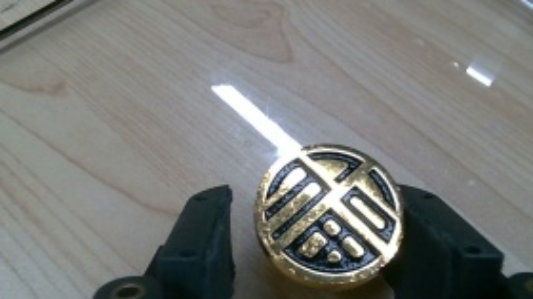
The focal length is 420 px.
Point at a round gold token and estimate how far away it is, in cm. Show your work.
Pixel: (328, 204)
Opposite edges: (256, 217), (400, 217)
Size in pixels = 400 - 256 = 144 px
Actual size ≈ 2.9 cm
Distance = focal length × actual size / size in pixels = 420 × 2.9 / 144 = 8.5 cm
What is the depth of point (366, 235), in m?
0.083
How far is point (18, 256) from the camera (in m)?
0.113
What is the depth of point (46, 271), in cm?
11.2
